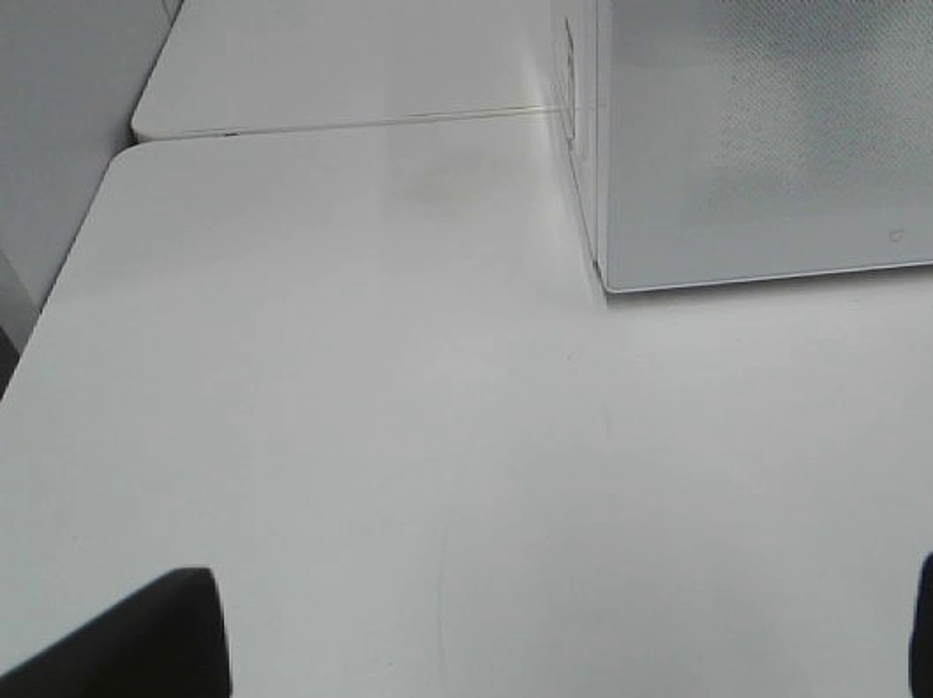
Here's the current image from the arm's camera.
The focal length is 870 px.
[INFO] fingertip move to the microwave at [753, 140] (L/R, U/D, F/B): Right 107 mm / up 30 mm / forward 371 mm.
